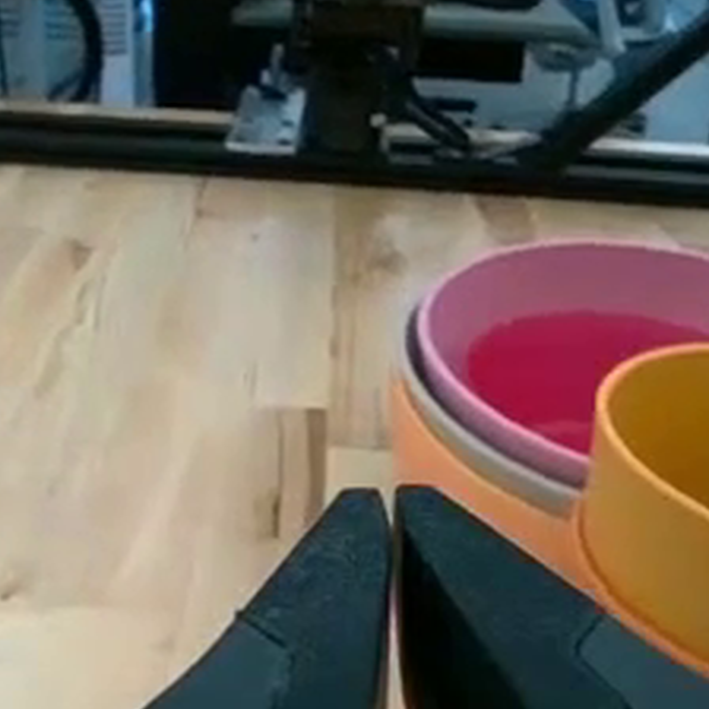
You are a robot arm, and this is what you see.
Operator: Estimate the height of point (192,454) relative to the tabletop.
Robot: Its height is 0.000 m.
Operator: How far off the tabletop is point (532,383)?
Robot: Its height is 0.049 m.
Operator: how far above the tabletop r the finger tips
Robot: The drop is 0.164 m.
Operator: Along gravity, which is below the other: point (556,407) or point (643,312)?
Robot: It's point (556,407).
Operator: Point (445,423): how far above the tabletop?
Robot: It's 0.081 m up.
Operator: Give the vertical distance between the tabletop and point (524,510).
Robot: It's 0.070 m up.
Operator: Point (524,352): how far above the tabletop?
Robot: Its height is 0.061 m.
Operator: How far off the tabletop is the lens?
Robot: The camera is at 0.232 m.
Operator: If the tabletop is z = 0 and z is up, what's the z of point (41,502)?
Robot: It's 0.000 m up.
